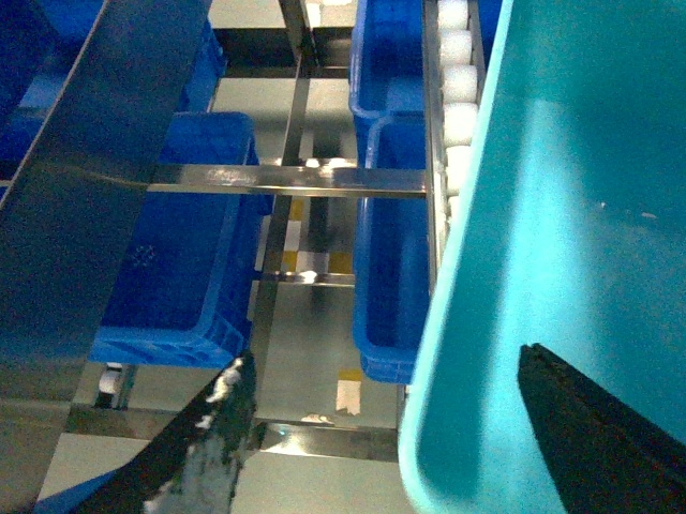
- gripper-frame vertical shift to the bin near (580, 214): 0.02 m down
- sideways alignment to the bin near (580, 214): 0.11 m right
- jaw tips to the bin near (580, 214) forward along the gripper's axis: 0.14 m
